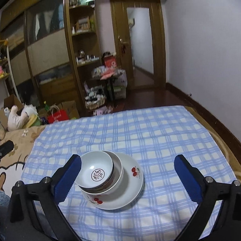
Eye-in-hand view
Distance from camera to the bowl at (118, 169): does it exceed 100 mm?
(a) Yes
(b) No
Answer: a
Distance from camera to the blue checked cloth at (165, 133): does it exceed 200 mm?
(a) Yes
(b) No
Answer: a
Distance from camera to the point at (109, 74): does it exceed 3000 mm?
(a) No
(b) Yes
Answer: a
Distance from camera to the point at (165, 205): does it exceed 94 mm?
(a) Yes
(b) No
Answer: a
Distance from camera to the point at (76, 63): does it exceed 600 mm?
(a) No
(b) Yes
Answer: b
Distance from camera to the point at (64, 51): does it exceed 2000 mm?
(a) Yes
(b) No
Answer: b
